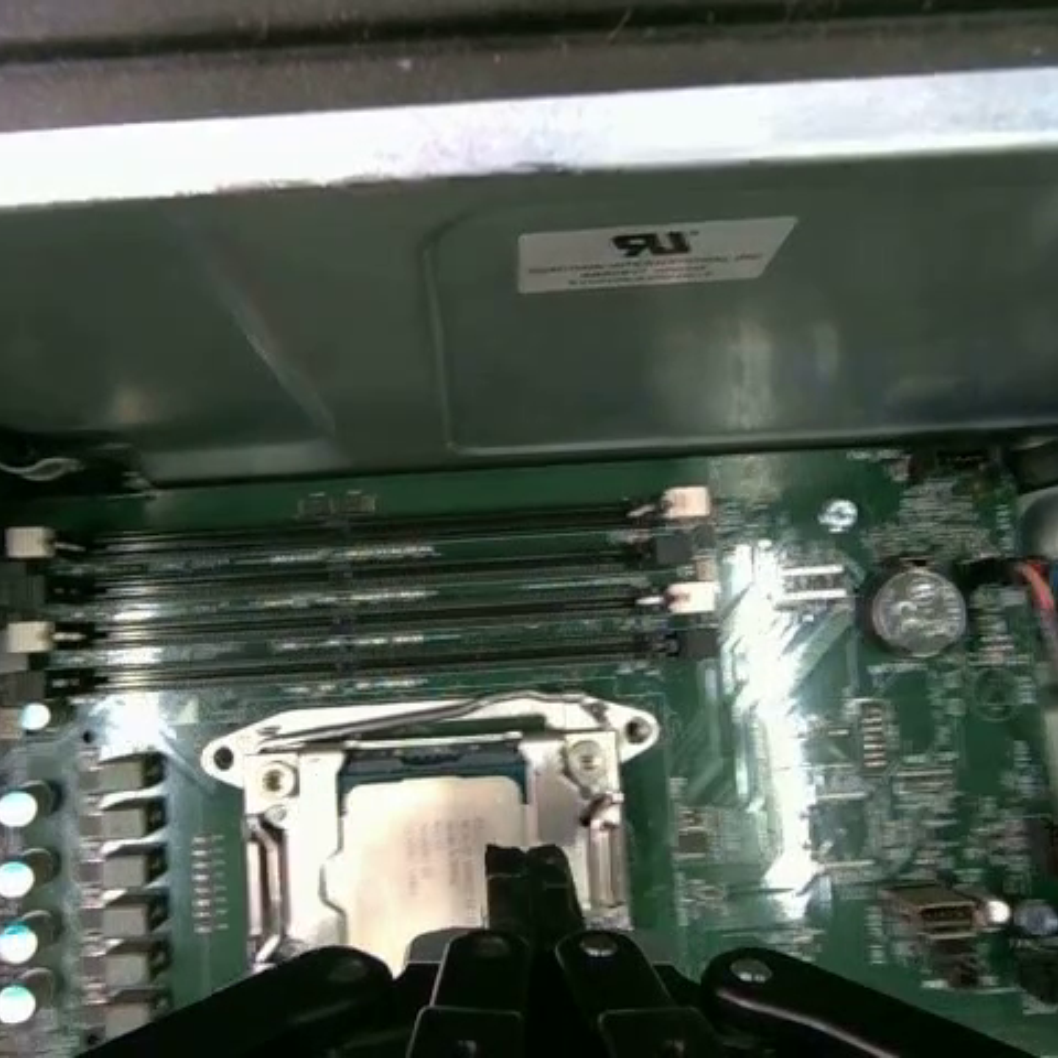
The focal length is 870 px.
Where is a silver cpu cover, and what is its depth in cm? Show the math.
Position in the image: (375, 803)
Edge pixels: (247, 848), (619, 819)
Span in the image = √((619 - 247)² + (848 - 819)²) = 373 px
Real span ≈ 8.2 cm
Depth = focal length × real span / span in the image = 870 × 8.2 / 373 = 19.1 cm
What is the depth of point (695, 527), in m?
0.205
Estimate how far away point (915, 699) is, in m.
0.202
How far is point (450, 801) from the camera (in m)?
0.190
